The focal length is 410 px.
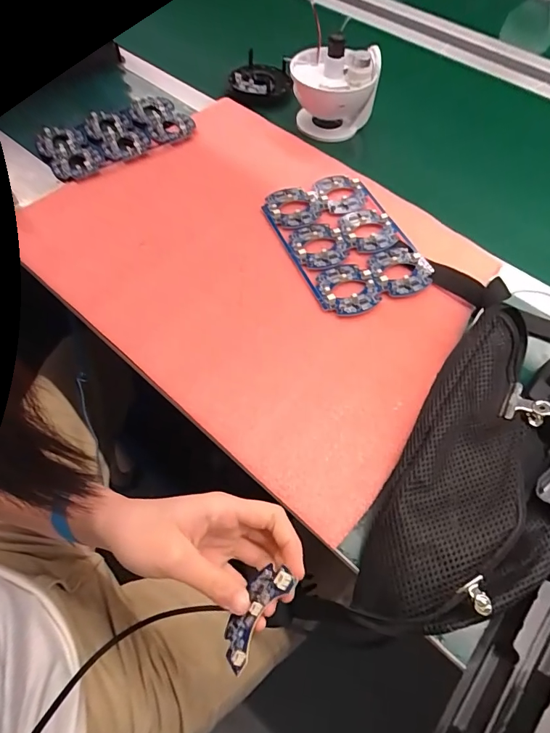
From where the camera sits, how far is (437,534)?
0.302 meters

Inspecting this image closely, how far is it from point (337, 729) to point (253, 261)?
92.1cm

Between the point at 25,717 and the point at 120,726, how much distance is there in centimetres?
10.1

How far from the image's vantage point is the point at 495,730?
25.9cm

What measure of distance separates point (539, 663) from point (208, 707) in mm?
339

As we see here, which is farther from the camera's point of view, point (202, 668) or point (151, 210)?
point (151, 210)

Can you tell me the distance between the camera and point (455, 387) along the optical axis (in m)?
0.340

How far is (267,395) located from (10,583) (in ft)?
1.035

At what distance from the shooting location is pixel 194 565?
0.257 metres

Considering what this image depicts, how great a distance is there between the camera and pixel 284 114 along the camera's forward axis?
62.2 cm

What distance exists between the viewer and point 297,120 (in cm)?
62.0

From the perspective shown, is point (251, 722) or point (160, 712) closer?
point (160, 712)

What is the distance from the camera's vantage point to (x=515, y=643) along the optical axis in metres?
0.284

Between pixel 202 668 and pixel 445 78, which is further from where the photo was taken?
pixel 445 78

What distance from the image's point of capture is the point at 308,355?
40.4 cm

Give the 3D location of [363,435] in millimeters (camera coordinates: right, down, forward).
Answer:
(79, 62, 365)

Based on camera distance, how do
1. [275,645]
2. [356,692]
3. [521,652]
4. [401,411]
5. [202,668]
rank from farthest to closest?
1. [356,692]
2. [275,645]
3. [202,668]
4. [401,411]
5. [521,652]

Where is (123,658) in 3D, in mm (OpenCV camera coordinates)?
(-156, 301, 420)

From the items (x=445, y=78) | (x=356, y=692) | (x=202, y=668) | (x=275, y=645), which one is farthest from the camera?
(x=356, y=692)

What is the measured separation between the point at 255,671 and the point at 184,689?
8.6 cm

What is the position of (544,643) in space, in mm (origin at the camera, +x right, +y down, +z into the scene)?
(186, 191, 281)

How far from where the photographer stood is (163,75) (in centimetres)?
67.1

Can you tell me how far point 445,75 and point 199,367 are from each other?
73.3cm
